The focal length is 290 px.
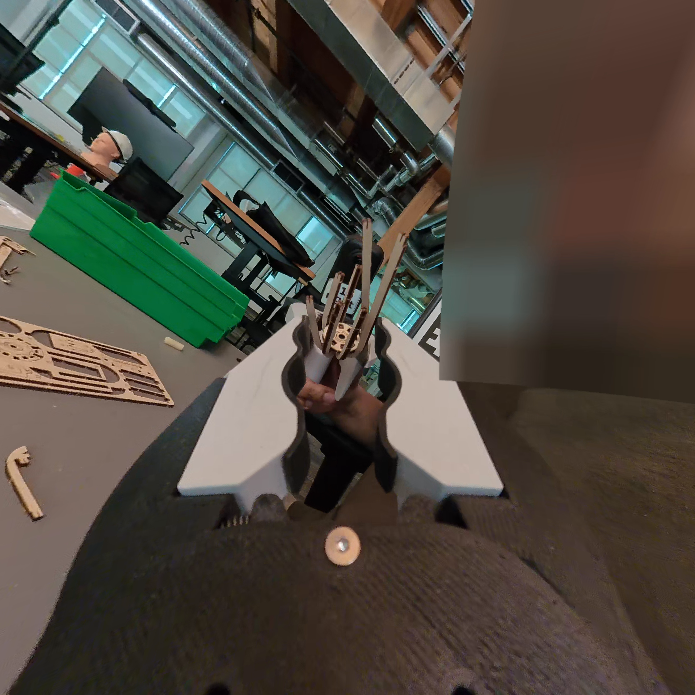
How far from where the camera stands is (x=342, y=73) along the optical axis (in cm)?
330.7

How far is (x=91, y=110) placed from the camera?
13.878ft

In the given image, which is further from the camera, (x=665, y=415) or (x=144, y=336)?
(x=144, y=336)

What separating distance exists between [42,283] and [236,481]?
421mm

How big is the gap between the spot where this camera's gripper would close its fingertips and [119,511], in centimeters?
11.5

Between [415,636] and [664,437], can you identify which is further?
[664,437]

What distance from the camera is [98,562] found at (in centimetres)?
5.1

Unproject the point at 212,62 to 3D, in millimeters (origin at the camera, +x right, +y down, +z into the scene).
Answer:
(-1875, -3964, 4055)

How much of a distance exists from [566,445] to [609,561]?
0.07 meters

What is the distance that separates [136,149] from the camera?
4.50 metres

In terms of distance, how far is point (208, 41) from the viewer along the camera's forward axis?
3772mm

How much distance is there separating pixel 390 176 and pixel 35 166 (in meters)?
3.49

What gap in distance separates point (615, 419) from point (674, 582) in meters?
0.09

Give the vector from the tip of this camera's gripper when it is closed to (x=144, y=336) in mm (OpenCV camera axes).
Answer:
(-270, -1, 235)

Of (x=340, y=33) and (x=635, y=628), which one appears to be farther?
(x=340, y=33)

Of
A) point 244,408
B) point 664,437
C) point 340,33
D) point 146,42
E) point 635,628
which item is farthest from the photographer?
point 146,42

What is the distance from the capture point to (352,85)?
331.9cm

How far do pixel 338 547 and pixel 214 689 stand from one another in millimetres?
23

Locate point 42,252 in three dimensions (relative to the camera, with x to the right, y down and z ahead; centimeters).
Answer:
(-40.5, -12.6, 38.7)

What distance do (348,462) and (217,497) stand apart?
0.39 m

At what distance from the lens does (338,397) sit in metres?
0.23

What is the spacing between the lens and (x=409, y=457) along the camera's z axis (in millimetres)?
69

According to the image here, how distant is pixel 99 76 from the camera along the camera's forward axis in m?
4.20

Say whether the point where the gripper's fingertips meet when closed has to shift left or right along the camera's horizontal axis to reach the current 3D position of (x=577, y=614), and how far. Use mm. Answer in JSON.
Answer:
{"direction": "right", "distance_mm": 36}

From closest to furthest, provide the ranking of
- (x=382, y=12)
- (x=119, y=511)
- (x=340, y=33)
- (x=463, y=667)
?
(x=463, y=667), (x=119, y=511), (x=340, y=33), (x=382, y=12)

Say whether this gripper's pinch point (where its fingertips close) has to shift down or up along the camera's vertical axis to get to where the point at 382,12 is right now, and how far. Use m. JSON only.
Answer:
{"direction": "up", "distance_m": 2.658}

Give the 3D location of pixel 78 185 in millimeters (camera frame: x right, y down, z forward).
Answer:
(-404, -243, 437)
